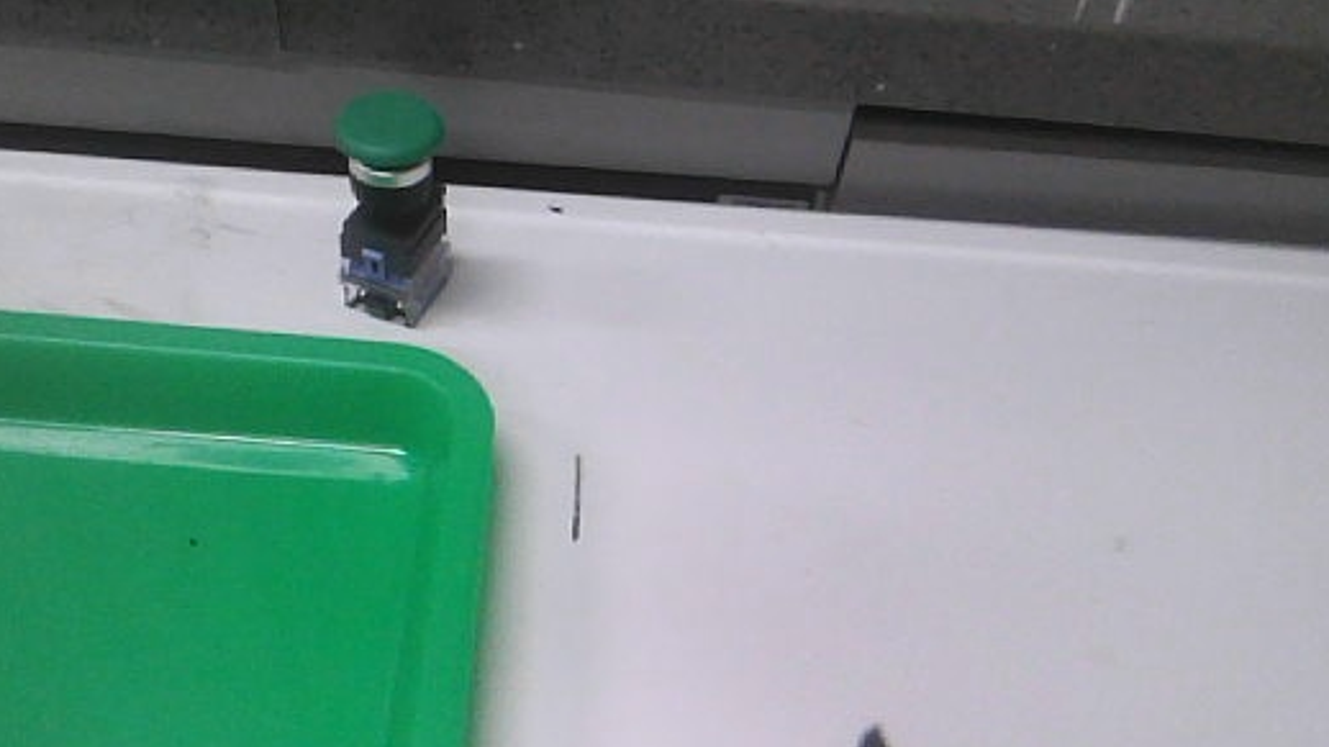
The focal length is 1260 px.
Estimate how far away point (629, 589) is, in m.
0.407
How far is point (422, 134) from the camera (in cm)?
42.4
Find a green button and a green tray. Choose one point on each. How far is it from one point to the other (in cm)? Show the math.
Green button: pixel (386, 129), depth ~ 42.5 cm
Green tray: pixel (88, 581), depth ~ 39.1 cm
Offset in the image plane ~ 17.4 cm
Depth offset = 42.5 - 39.1 = 3.4 cm
Total distance = sqrt(offset in the image plane**2 + depth offset**2) = sqrt(17.4**2 + 3.4**2) = 17.7 cm
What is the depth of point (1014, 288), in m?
0.512
